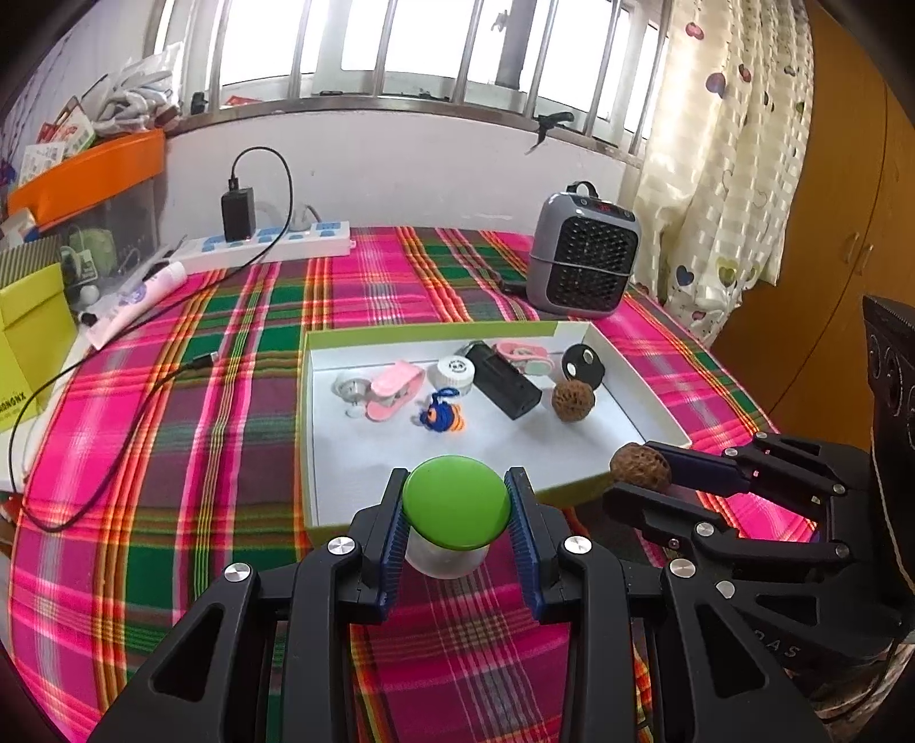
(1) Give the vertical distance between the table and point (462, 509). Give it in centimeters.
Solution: 8.3
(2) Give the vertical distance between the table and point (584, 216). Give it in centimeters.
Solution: 11.6
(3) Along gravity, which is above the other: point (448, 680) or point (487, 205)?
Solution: point (487, 205)
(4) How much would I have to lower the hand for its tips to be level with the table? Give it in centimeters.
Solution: 6.1
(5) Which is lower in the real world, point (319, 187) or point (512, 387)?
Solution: point (512, 387)
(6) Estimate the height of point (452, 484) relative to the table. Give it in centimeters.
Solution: 8.4
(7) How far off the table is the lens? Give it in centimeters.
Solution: 17.4
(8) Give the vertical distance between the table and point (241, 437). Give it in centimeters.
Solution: 0.0
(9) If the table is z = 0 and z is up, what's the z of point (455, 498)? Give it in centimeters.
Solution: 8.3
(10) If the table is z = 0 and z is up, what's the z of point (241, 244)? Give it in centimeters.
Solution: 2.4
